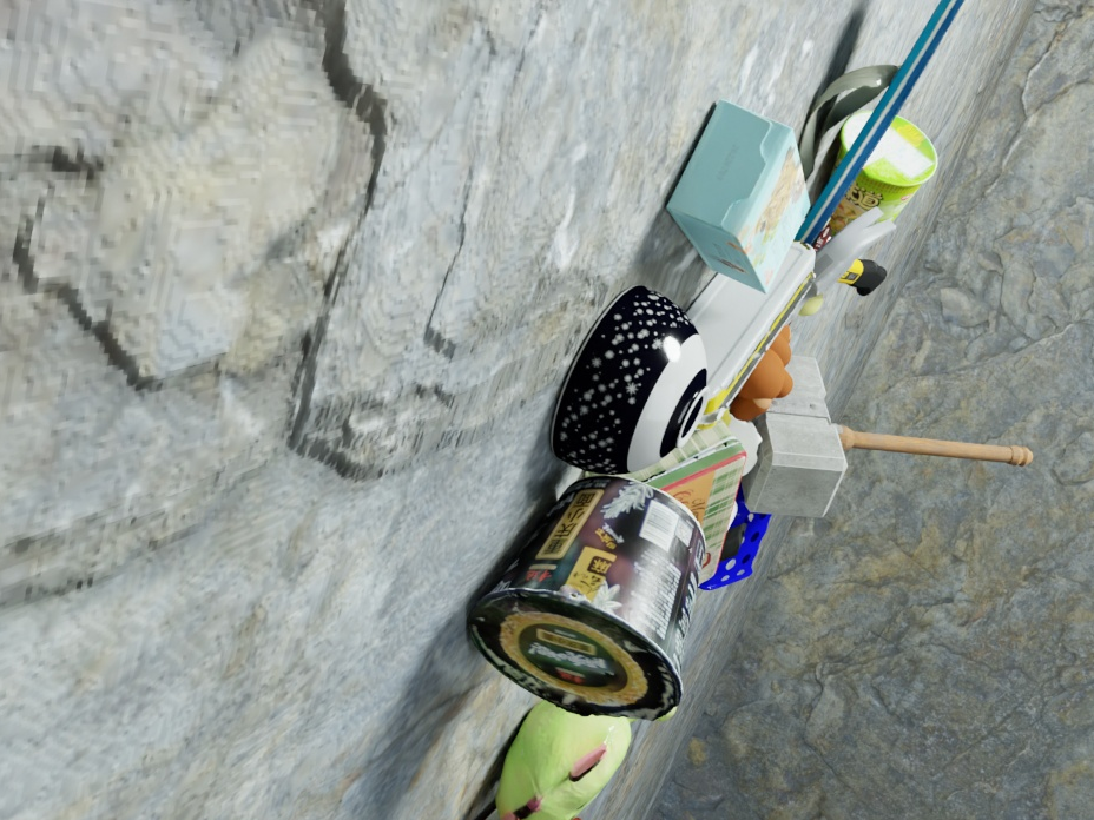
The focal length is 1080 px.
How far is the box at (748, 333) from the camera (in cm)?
81.9
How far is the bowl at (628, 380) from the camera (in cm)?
66.9
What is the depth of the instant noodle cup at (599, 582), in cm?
68.7
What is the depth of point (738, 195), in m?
0.688
